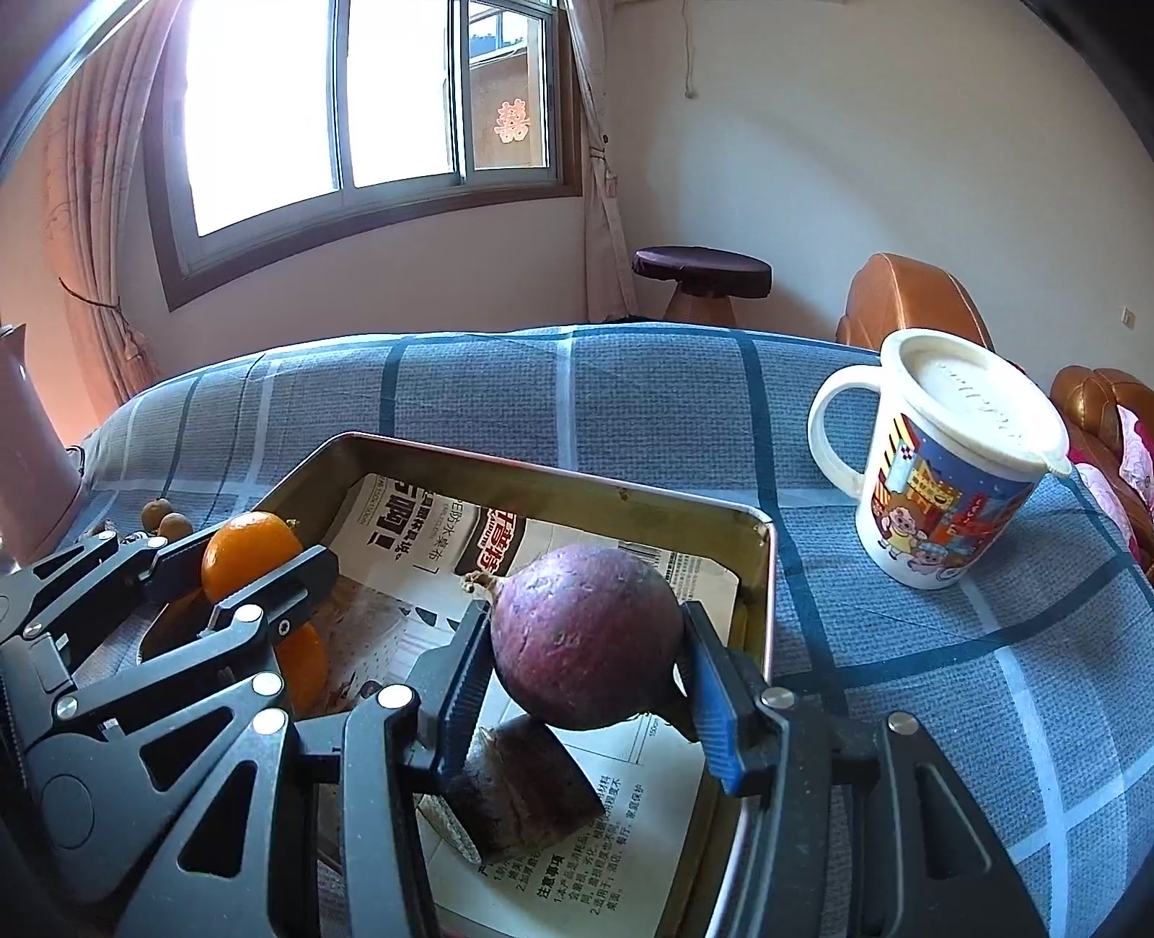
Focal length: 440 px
how wide would u say the round purple sweet potato is
Answer: I'd say 44 mm.
Work out how far the cartoon mug is from the camera's viewpoint.
Answer: Roughly 123 mm from the viewpoint.
